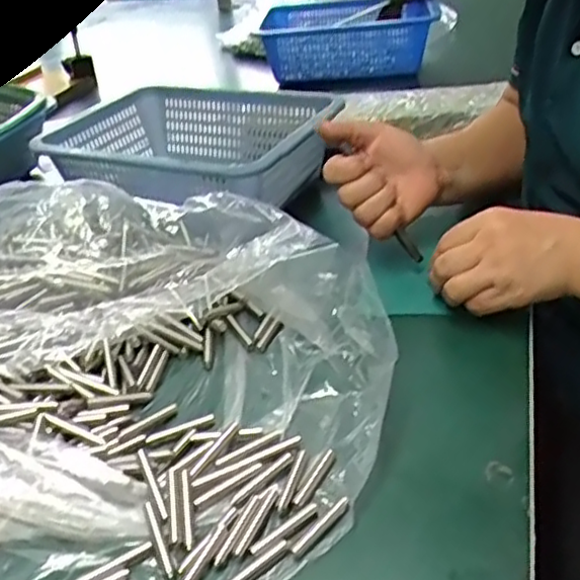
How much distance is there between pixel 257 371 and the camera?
523mm

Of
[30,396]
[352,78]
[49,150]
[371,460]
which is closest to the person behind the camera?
[371,460]

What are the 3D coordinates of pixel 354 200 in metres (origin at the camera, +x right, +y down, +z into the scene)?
(0.057, -0.078, 0.597)

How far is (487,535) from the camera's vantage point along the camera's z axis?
384mm

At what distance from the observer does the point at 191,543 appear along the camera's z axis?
393 mm

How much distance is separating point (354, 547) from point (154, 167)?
44.6cm

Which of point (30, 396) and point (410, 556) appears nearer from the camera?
point (410, 556)

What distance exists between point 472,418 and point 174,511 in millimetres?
204

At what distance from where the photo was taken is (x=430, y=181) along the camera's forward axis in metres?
0.64

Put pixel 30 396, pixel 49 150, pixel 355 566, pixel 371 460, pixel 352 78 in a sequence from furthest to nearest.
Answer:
pixel 352 78
pixel 49 150
pixel 30 396
pixel 371 460
pixel 355 566

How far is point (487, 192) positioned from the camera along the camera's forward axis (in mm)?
683

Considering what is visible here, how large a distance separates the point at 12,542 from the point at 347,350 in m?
0.25

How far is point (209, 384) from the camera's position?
52.0 centimetres

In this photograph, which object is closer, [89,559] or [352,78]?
[89,559]

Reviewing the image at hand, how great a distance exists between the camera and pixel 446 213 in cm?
75.3

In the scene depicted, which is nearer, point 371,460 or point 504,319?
point 371,460

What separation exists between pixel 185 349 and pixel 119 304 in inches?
2.63

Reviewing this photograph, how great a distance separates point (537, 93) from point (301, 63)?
631 mm

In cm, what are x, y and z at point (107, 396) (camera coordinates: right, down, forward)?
(-13.3, 7.8, 49.5)

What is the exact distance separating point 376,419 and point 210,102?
60.5 cm

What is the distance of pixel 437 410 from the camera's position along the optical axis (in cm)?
46.6

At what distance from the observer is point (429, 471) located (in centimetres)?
42.9

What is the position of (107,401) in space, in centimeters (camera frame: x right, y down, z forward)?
(-13.1, 8.0, 48.7)
